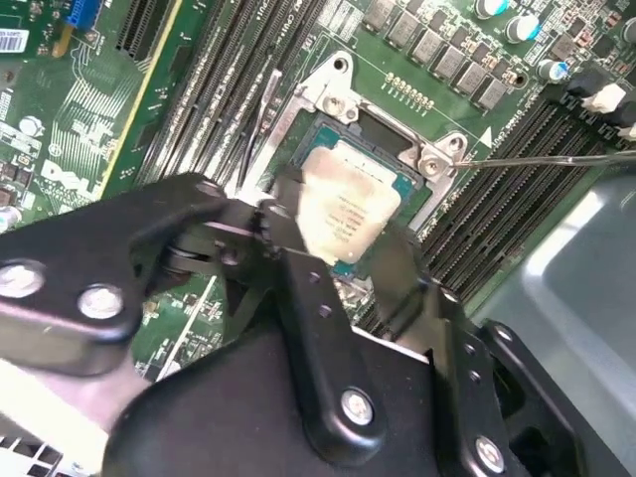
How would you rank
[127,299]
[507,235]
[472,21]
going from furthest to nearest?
[507,235] → [472,21] → [127,299]

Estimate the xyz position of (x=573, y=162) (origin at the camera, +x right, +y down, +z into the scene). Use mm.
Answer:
(108, -31, 163)

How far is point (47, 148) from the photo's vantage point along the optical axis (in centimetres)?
16.0

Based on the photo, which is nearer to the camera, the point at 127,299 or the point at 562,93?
the point at 127,299

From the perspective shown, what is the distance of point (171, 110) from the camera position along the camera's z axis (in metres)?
0.152

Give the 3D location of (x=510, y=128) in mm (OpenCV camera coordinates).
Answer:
(79, -44, 159)

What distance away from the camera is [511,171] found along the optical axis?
165 mm

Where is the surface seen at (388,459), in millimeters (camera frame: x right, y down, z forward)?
(12, 37, 64)

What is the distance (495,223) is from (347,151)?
7.5 centimetres

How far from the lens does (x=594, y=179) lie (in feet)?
0.551

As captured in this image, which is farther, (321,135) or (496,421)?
(321,135)

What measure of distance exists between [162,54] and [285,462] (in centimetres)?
11.5

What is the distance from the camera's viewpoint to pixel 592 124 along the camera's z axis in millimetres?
150

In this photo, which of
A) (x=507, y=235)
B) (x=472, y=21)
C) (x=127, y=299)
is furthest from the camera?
(x=507, y=235)

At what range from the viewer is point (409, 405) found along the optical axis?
7.8 centimetres

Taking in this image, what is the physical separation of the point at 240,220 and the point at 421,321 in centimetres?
5.9

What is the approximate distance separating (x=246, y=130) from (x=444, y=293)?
0.097 meters

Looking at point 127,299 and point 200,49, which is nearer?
point 127,299

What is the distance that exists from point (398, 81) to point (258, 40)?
0.179 ft

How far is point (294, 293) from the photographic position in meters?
0.081

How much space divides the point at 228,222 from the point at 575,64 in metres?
0.144

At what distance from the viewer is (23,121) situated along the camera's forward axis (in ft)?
0.503

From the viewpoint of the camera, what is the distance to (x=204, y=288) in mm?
190
